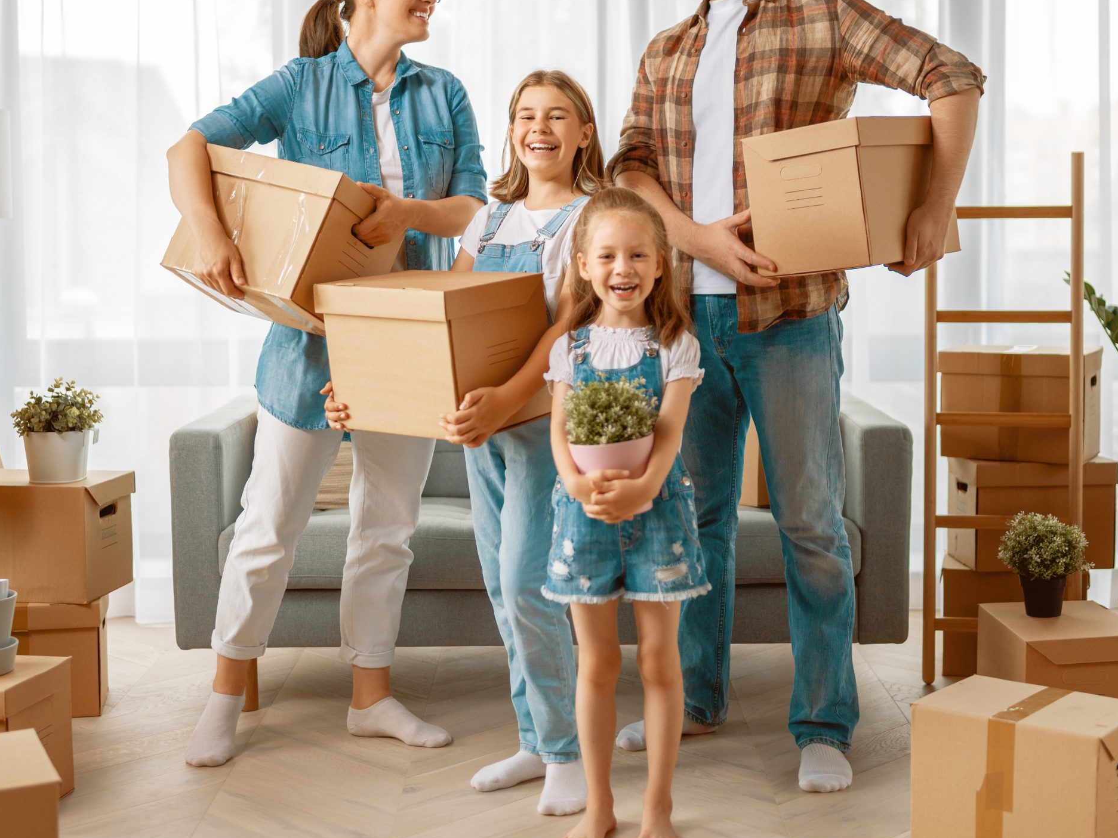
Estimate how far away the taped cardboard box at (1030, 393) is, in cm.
282.0
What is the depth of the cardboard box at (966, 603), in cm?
285.2
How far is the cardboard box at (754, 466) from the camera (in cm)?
297.9
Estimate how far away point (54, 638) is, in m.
2.608
